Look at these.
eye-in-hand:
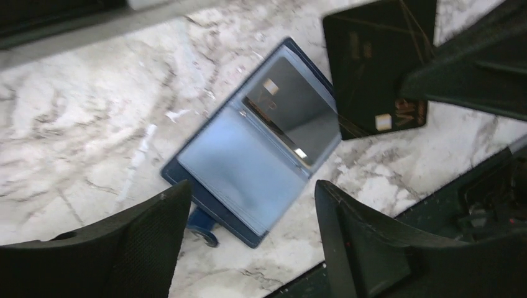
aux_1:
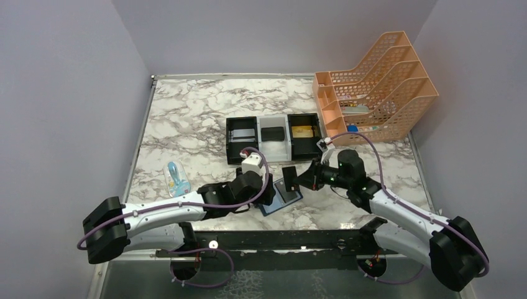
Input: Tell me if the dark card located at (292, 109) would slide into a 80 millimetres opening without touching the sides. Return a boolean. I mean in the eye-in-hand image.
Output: True
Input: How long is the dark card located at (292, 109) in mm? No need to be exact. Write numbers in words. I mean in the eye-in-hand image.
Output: Eighty-two millimetres
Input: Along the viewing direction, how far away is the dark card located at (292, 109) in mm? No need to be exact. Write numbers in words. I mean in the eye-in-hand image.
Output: Two hundred thirty-four millimetres
